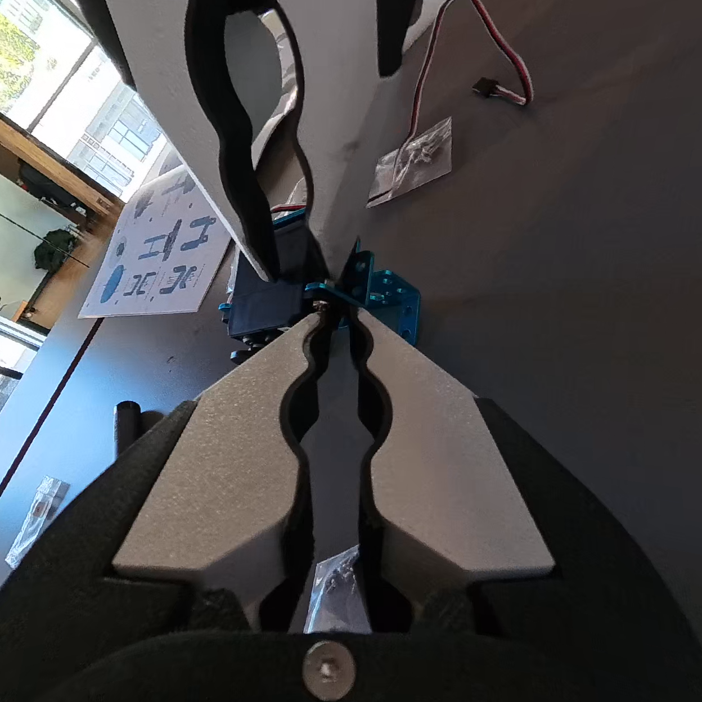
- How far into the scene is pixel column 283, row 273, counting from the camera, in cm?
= 16.0
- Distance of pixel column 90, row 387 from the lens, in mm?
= 391
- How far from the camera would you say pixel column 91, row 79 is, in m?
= 3.291
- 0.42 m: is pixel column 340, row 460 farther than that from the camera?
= no
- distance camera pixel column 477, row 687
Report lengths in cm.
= 4.9
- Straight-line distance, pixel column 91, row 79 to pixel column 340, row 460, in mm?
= 4170
